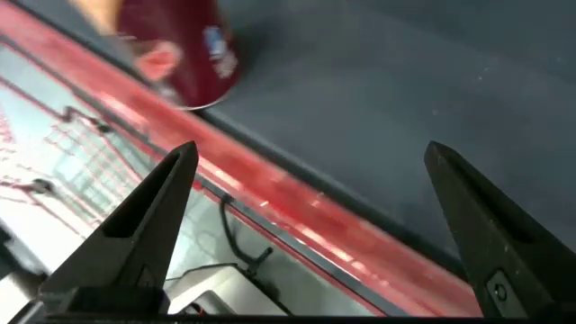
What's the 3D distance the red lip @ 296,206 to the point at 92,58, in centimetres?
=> approx. 23.0 centimetres
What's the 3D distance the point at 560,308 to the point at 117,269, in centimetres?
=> approx. 9.5 centimetres
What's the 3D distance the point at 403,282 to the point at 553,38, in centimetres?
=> approx. 19.2 centimetres
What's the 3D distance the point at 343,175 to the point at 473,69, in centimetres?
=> approx. 11.6 centimetres
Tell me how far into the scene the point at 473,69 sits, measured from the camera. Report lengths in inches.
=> approx. 7.7 inches
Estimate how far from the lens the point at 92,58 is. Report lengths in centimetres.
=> approx. 26.1 centimetres
